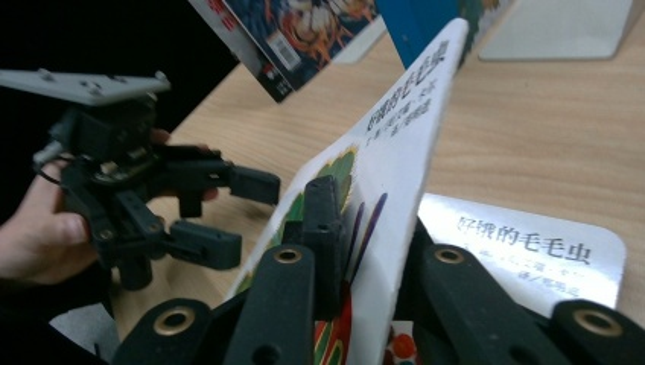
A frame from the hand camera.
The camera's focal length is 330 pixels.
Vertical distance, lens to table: 164 millimeters
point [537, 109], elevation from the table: 0 millimeters
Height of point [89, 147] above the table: 126 millimeters
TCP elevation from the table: 86 millimeters
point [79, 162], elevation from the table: 122 millimeters
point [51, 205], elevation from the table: 116 millimeters
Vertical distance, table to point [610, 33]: 0 millimeters
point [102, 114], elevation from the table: 133 millimeters
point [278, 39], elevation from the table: 54 millimeters
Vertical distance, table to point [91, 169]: 115 millimeters
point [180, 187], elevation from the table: 66 millimeters
